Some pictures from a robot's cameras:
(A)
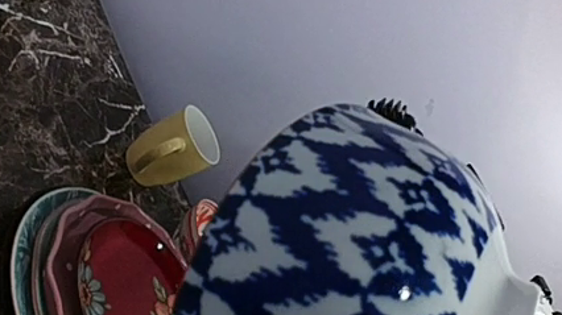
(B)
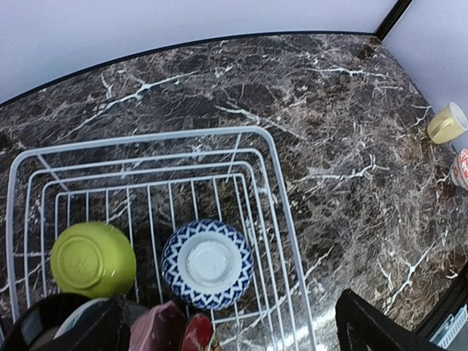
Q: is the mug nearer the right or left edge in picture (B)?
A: Right.
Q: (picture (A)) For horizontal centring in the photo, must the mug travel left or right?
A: Right.
